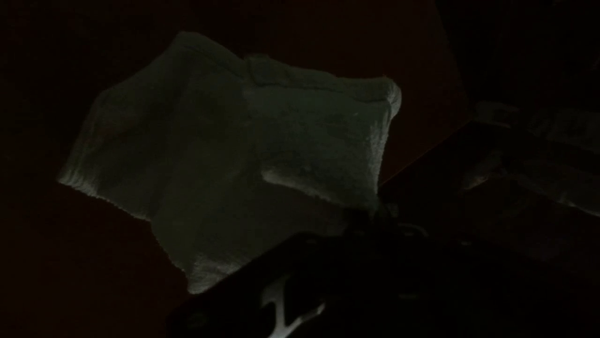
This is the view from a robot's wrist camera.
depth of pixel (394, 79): 14.9 in
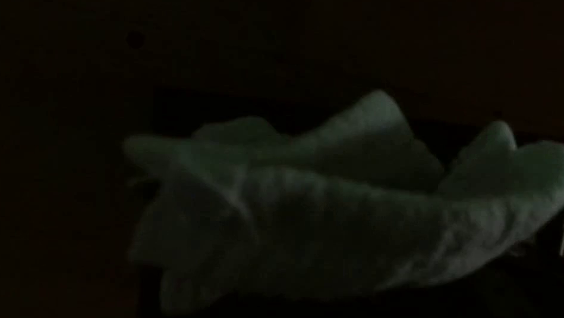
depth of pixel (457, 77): 10.3 in
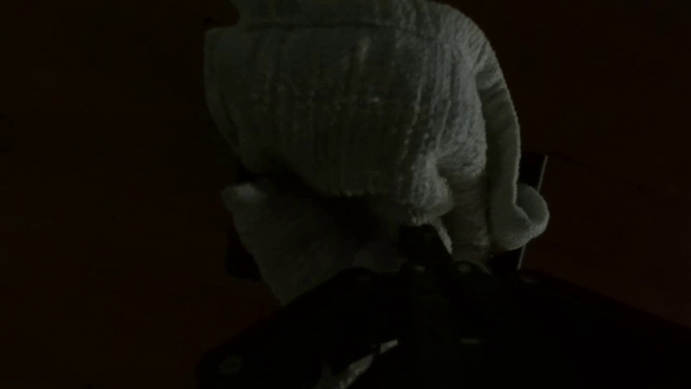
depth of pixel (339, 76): 5.7 in
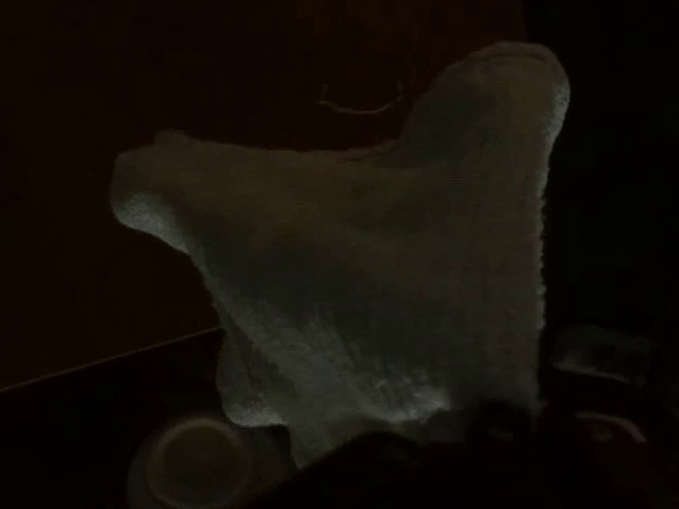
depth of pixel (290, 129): 17.8 in
